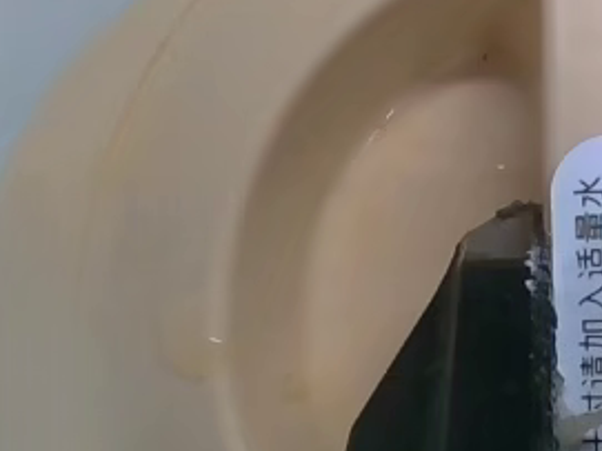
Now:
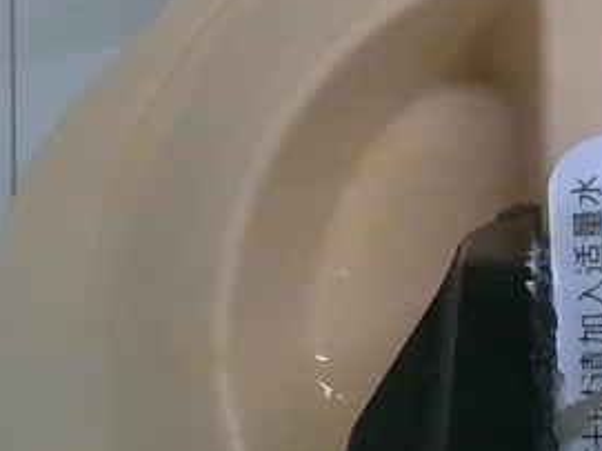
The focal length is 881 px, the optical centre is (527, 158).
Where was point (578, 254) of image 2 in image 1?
moved
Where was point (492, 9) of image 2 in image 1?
moved
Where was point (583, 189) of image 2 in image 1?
moved
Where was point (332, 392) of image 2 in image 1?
out of view
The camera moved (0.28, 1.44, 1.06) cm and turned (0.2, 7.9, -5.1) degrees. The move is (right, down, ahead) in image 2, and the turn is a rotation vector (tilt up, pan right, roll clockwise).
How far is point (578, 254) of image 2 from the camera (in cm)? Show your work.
In image 1: it moved, so can't triangulate
Depth ≈ 8.9 cm
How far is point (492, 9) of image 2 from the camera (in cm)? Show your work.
In image 1: it moved, so can't triangulate
Depth ≈ 10.9 cm
